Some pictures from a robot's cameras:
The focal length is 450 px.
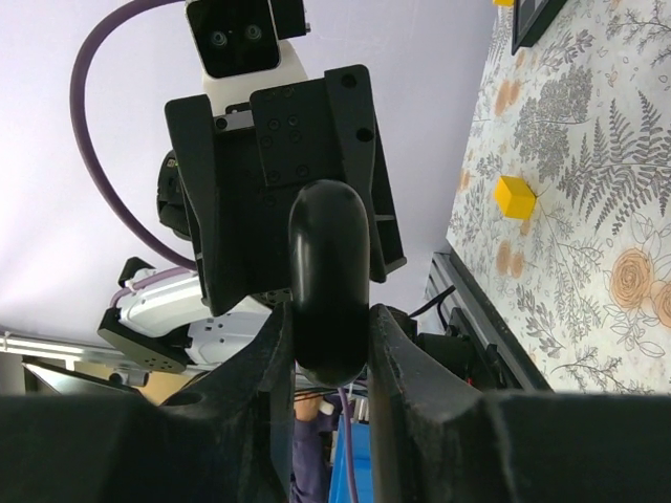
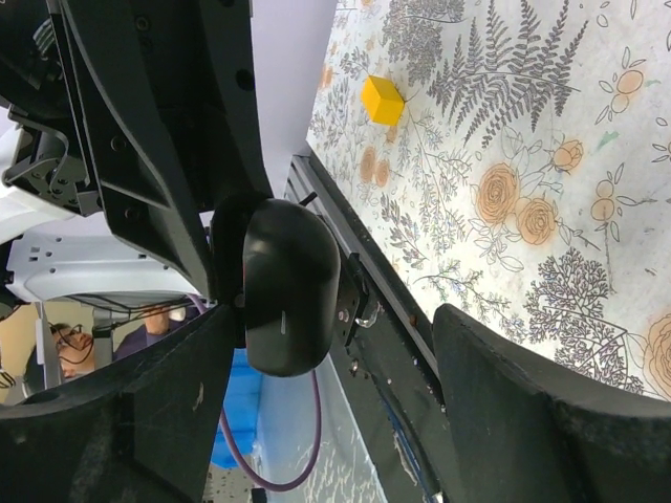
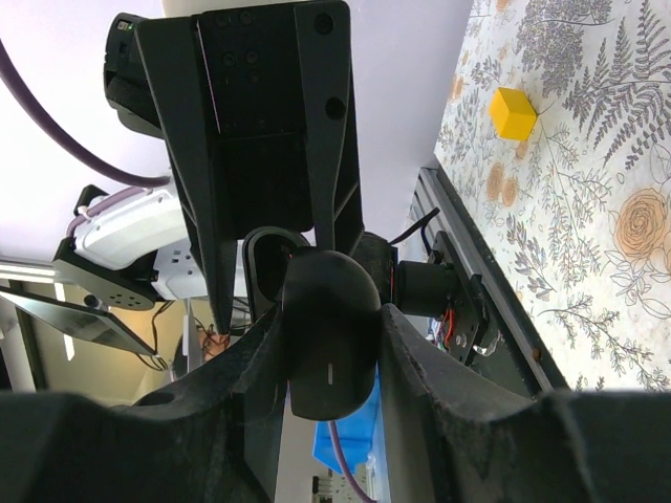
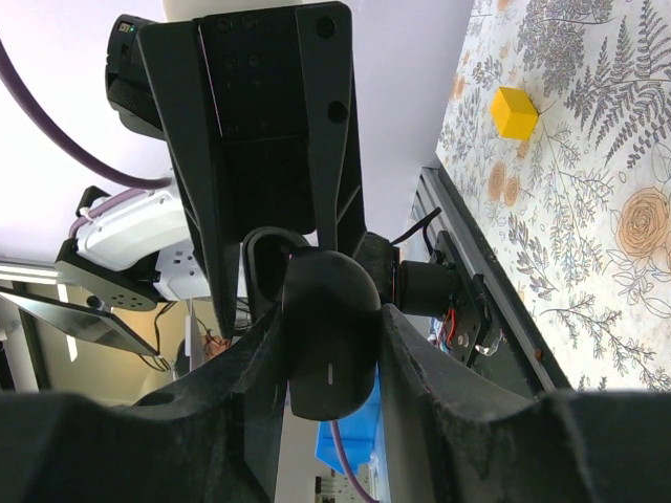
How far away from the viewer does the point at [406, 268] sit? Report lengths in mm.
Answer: 513mm
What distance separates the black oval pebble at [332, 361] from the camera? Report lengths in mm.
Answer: 127mm
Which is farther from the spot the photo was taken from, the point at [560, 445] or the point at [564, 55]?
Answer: the point at [564, 55]
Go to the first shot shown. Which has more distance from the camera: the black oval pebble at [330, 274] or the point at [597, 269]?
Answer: the point at [597, 269]
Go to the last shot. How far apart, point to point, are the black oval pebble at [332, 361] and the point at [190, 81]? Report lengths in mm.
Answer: 120mm
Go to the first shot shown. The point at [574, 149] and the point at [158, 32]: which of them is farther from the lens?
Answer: the point at [158, 32]
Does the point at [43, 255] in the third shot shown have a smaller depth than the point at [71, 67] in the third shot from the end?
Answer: no
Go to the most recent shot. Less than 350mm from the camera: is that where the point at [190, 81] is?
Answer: yes
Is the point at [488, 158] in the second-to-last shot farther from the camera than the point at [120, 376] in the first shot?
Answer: no
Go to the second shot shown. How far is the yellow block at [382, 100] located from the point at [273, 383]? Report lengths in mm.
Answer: 531mm
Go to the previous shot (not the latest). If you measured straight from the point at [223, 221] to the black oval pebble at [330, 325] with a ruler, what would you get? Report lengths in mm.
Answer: 78mm
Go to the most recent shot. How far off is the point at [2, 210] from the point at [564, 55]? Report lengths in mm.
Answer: 927mm
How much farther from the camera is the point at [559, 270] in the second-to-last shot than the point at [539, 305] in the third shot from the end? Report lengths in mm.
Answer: 71mm
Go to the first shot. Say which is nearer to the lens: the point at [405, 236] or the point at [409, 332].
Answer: the point at [409, 332]
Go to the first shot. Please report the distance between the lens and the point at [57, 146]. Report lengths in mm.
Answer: 793mm
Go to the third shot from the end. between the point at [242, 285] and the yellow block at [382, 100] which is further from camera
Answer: the yellow block at [382, 100]
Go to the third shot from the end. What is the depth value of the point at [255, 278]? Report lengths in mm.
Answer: 137mm
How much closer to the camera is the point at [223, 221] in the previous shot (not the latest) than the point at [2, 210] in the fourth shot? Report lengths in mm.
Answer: 648mm
